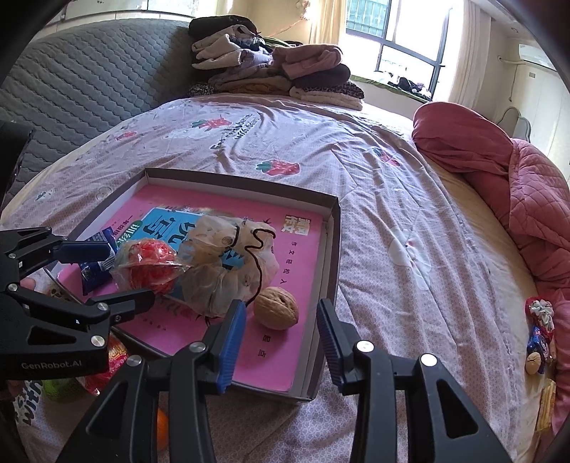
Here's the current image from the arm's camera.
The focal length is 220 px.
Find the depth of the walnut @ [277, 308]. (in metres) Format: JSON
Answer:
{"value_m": 0.151}
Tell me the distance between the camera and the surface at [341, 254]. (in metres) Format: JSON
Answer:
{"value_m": 0.235}
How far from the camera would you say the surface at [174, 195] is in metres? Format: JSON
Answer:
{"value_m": 0.282}
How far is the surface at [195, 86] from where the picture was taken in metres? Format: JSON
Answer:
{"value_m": 0.943}
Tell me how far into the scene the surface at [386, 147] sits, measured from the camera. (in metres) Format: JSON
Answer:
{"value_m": 0.492}
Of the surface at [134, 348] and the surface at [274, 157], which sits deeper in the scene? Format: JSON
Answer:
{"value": "surface at [274, 157]"}
